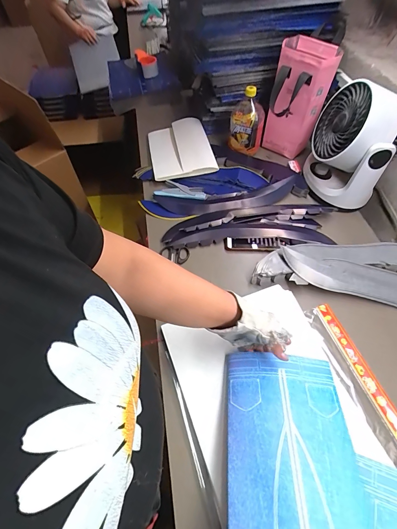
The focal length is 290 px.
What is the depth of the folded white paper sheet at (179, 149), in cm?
95.2
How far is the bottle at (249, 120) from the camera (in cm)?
89.9
